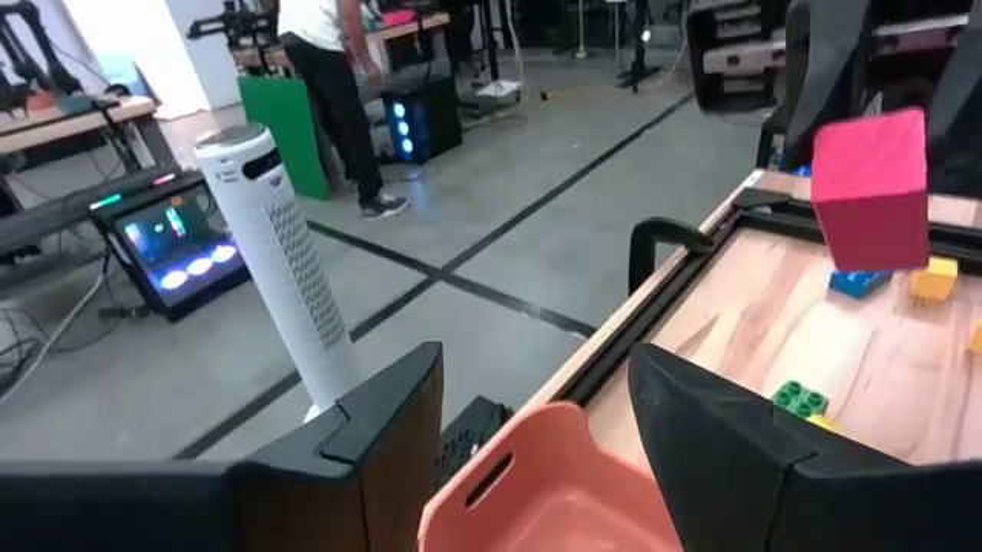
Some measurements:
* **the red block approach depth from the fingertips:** 7 centimetres
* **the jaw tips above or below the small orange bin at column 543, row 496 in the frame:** above
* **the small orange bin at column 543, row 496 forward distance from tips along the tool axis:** 19 centimetres
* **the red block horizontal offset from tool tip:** 11 centimetres right
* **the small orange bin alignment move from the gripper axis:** 2 centimetres right; 21 centimetres down
